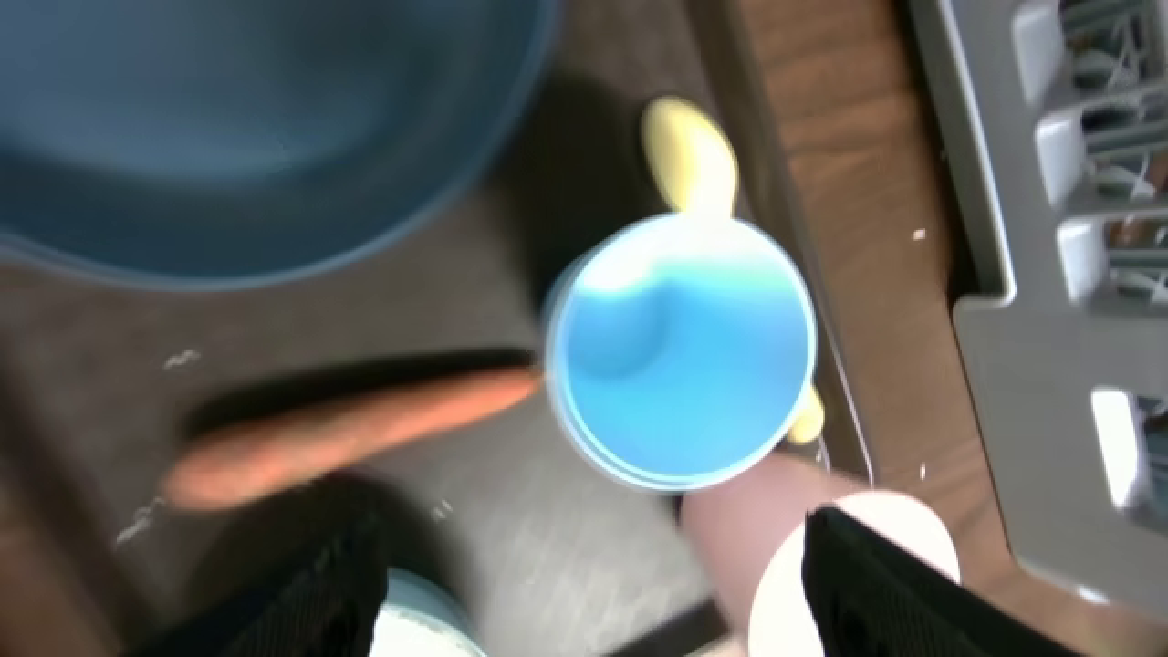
* **the dark brown serving tray seen at <553, 546> distance from viewpoint (cm):** 25.2
* **the cup seen at <679, 347> distance from viewpoint (cm):** 21.6
* **the cup seen at <679, 347> width estimate (cm):** 7.6
